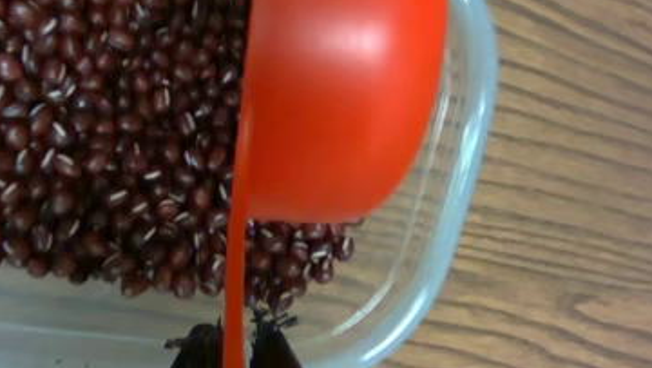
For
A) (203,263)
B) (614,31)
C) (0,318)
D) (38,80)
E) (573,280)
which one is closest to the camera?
(38,80)

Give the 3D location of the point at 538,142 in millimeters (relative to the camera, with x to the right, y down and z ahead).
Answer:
(86, -18, 253)

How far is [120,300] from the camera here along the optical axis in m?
0.196

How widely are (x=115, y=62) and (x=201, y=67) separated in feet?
0.081

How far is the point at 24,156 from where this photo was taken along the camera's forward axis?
0.447ft

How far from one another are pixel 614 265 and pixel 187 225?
0.214m

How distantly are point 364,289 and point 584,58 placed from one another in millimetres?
130

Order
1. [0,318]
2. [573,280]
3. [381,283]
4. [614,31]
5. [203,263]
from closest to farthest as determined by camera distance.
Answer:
[203,263]
[0,318]
[381,283]
[614,31]
[573,280]

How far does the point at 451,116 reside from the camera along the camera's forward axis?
14.8cm

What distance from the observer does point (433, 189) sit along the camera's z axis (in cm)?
15.1

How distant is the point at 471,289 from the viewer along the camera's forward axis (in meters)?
0.258

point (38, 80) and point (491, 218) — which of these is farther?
point (491, 218)

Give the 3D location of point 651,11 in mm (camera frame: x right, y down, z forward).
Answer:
(136, -73, 261)

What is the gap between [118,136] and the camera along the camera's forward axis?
0.501 feet

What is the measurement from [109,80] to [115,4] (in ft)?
0.066

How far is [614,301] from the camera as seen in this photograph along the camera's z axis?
0.295 metres

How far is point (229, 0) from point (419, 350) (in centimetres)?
16.5

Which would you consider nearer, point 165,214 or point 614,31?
point 165,214

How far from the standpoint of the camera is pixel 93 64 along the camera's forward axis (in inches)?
5.63

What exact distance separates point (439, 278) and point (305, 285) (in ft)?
0.123

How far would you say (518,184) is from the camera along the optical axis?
0.834 feet

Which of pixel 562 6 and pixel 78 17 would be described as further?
pixel 562 6

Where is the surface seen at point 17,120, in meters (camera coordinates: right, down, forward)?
(-0.075, -0.015, 0.134)
